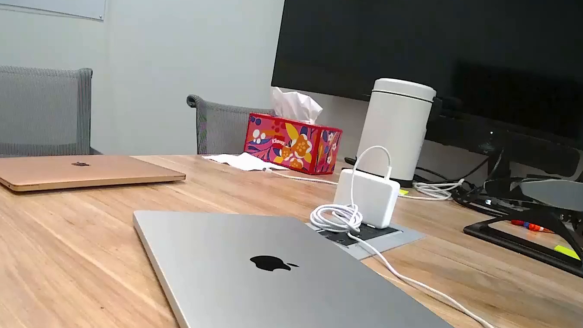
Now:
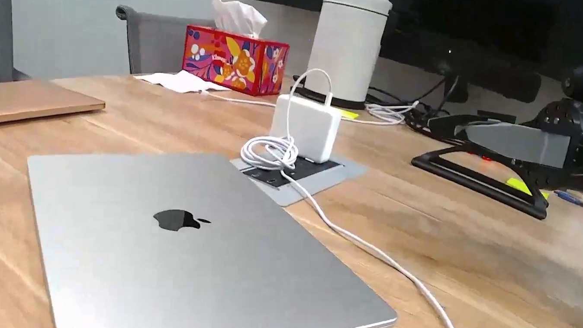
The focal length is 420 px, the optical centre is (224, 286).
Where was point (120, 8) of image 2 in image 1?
[190, 97]
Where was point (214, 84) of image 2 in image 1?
[274, 164]
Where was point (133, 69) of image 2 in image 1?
[201, 151]
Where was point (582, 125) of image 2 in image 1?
out of view
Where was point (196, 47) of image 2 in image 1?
[257, 131]
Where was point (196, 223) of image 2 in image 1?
[286, 266]
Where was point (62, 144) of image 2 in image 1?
[155, 205]
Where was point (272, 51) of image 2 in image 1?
[327, 135]
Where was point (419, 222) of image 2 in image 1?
[478, 278]
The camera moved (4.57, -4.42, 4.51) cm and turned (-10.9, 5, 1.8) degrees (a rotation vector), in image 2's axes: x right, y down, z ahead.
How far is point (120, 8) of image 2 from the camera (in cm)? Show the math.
Same point in image 1: (190, 97)
Lens distortion: too large to triangulate
Depth: about 99.4 cm
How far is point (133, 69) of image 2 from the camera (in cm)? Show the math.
Same point in image 1: (201, 151)
Lens distortion: too large to triangulate
Depth: about 102.8 cm
